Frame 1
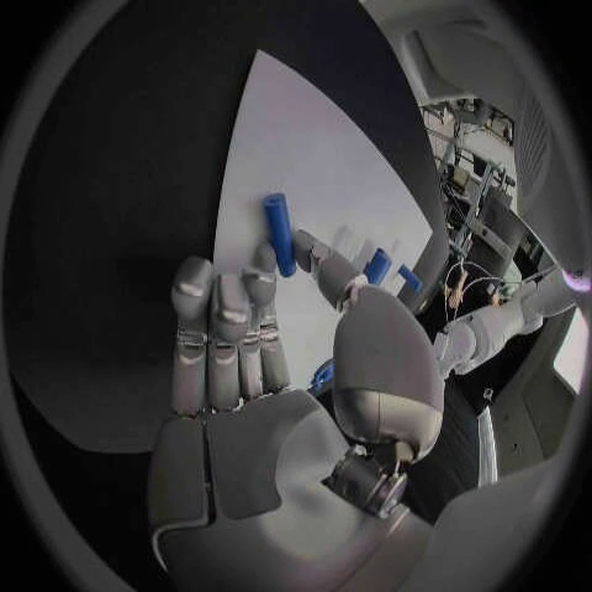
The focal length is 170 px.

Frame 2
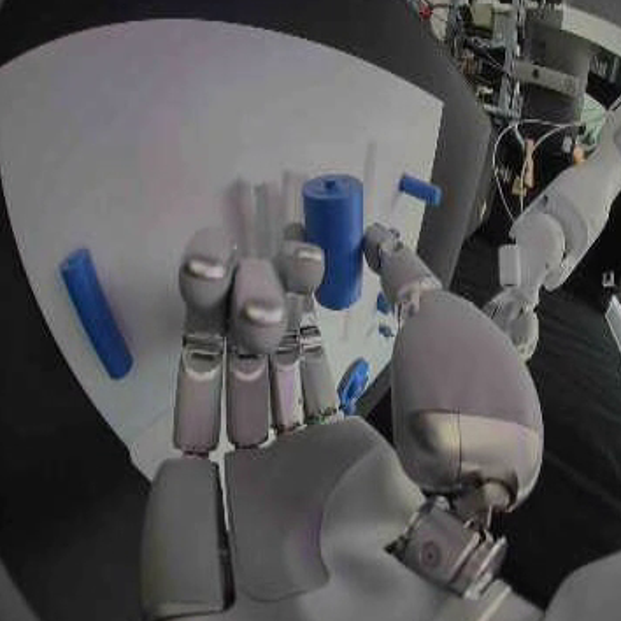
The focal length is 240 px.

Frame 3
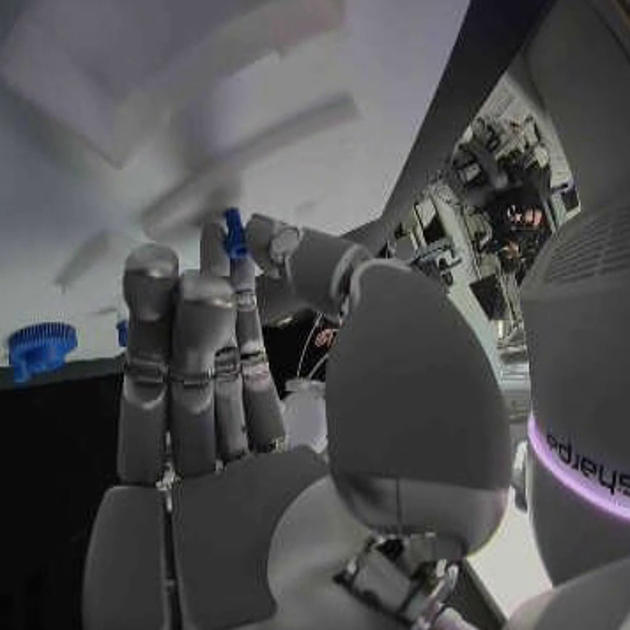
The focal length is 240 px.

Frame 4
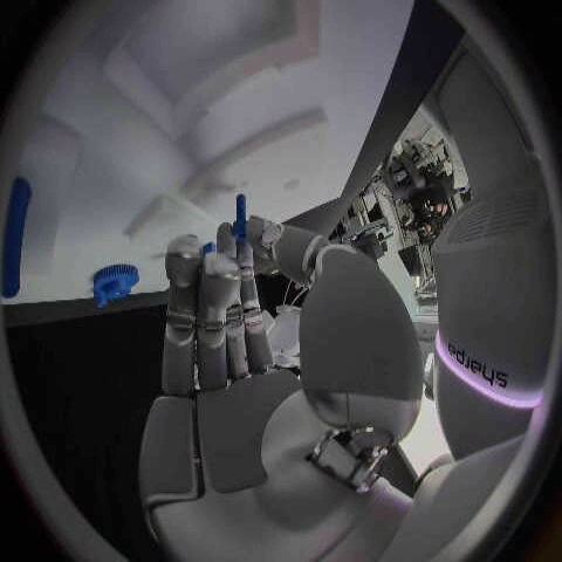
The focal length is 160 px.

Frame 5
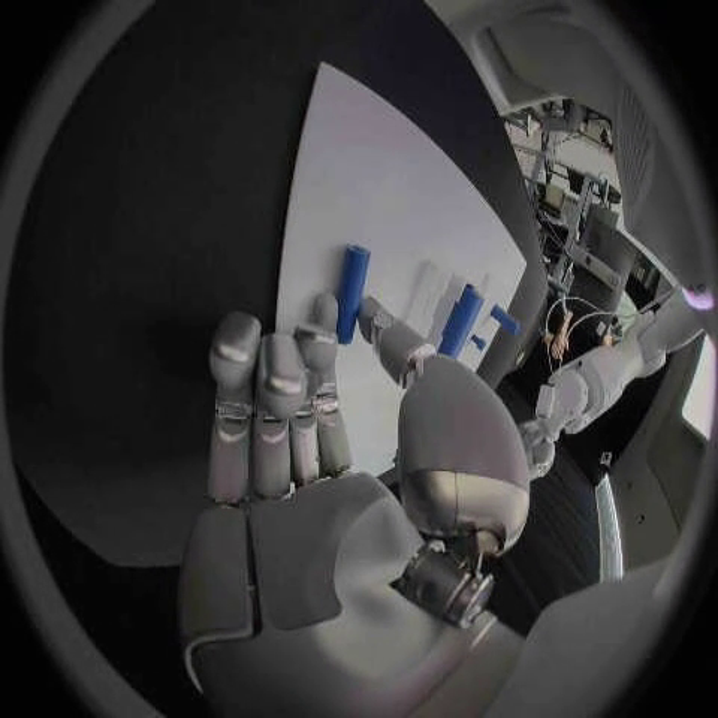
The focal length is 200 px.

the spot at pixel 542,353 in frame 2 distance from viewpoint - 1075 millimeters
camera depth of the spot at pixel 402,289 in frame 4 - 2592 millimeters
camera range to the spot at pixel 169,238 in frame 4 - 139 millimeters
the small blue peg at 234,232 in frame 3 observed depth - 109 millimeters
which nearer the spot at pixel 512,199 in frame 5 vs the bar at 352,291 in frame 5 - the bar at 352,291 in frame 5
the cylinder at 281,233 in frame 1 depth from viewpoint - 107 millimeters
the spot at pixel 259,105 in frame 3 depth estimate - 70 millimeters
